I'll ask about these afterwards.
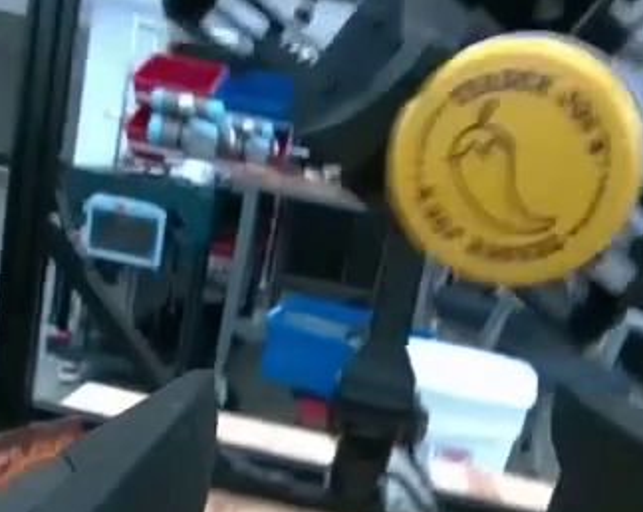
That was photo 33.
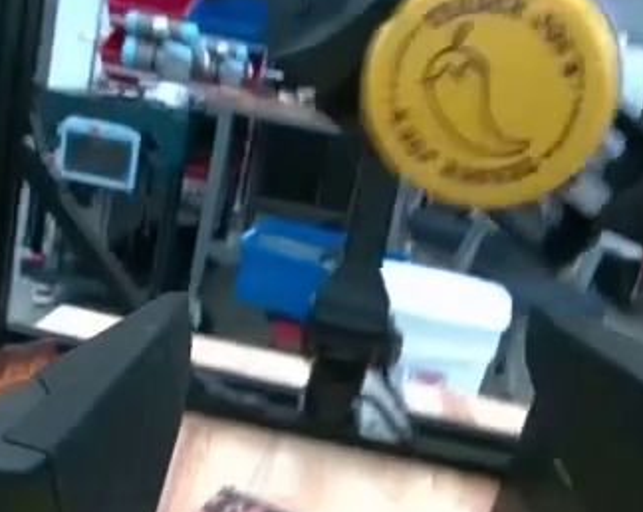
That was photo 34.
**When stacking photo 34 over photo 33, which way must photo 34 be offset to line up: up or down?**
down

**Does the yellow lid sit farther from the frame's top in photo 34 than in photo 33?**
no

